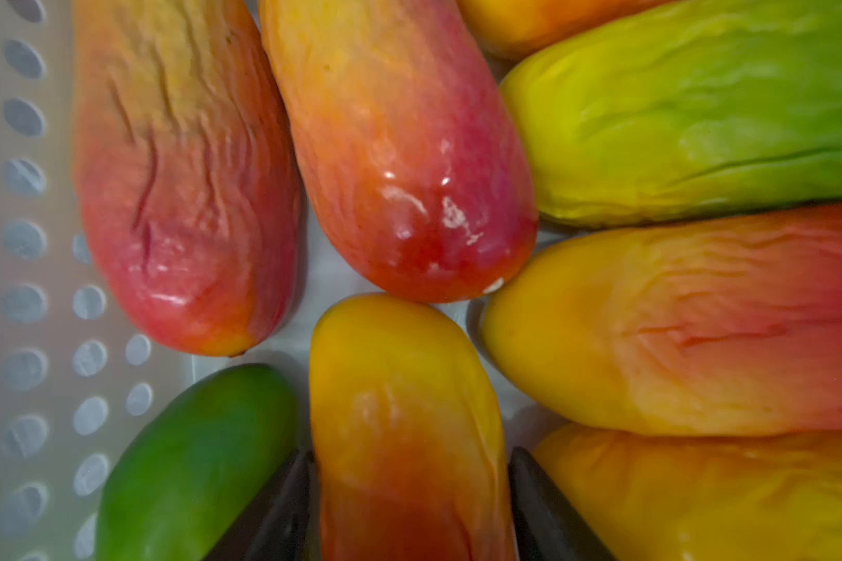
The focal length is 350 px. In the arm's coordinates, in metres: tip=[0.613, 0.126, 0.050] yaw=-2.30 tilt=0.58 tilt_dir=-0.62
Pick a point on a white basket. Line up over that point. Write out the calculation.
White basket: pixel (22, 309)
Going straight down, the gripper lands at: (412, 467)
Gap right in the picture ≈ -0.093 m
Gap up in the picture ≈ 0.039 m
Picture right, in the arm's axes = (cos(yaw), sin(yaw)) = (cos(-2.30), sin(-2.30)) = (-0.666, -0.746)
Picture up, in the arm's axes = (-sin(yaw), cos(yaw)) = (0.746, -0.666)
Move = gap right × picture right + gap up × picture up = -0.093 × (-0.666, -0.746) + 0.039 × (0.746, -0.666) = (0.091, 0.043) m
Goal = tip + move = (0.613, 0.126) + (0.091, 0.043) = (0.704, 0.169) m
Distance to move = √(0.091² + 0.043²) = 0.101 m
Lined up before the move (within 0.02 m)? 0.101 ≥ 0.02, so no
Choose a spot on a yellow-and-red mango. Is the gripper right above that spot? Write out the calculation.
Yellow-and-red mango: pixel (402, 396)
Going straight down, the gripper lands at: (412, 467)
Gap right in the picture ≈ -0.001 m
Gap up in the picture ≈ 0.022 m
Picture right, in the arm's axes = (cos(yaw), sin(yaw)) = (cos(-2.30), sin(-2.30)) = (-0.666, -0.746)
Picture up, in the arm's axes = (-sin(yaw), cos(yaw)) = (0.746, -0.666)
Move = gap right × picture right + gap up × picture up = -0.001 × (-0.666, -0.746) + 0.022 × (0.746, -0.666) = (0.017, -0.014) m
Goal = tip + move = (0.613, 0.126) + (0.017, -0.014) = (0.630, 0.112) m
Distance to move = √(0.017² + (-0.014)²) = 0.022 m
Lined up (within 0.02 m)? 0.022 ≥ 0.02, so no
